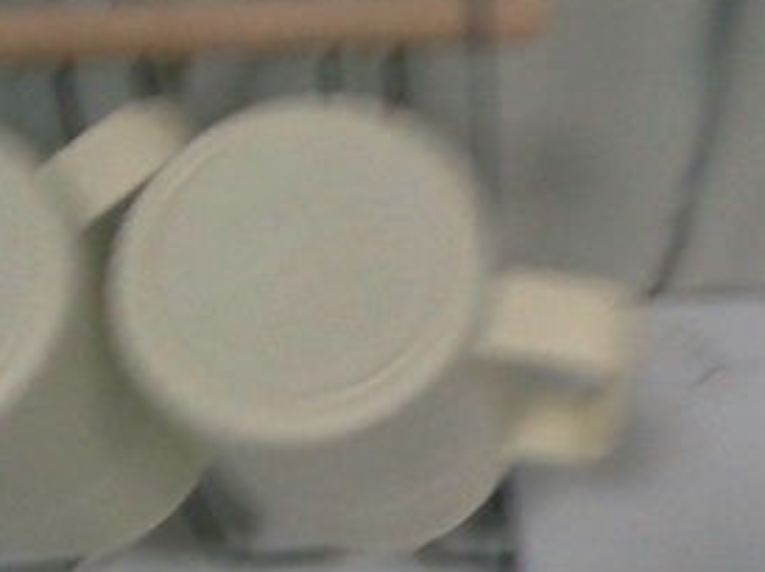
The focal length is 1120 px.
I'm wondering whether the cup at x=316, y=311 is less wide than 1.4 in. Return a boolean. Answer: false
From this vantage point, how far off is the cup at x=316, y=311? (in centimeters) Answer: Around 21.5 cm.
